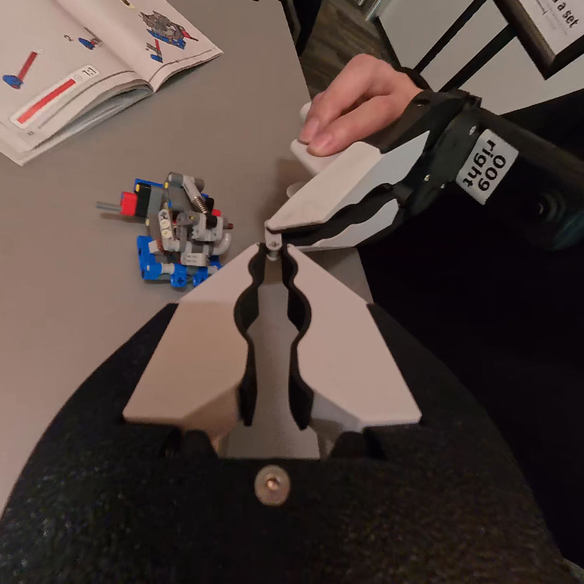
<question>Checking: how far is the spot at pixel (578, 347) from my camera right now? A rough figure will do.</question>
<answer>The depth is 21 centimeters.</answer>
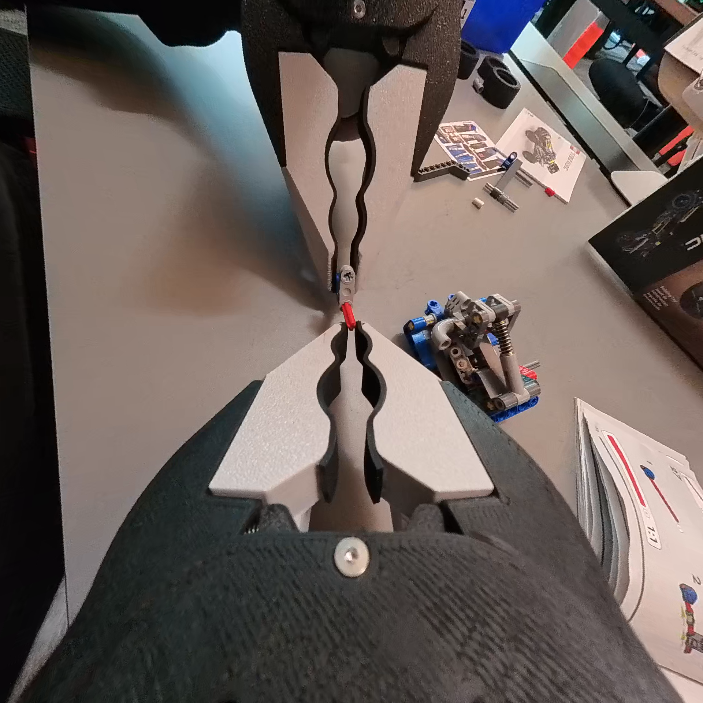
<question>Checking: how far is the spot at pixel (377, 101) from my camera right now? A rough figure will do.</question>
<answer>The depth is 13 centimeters.</answer>
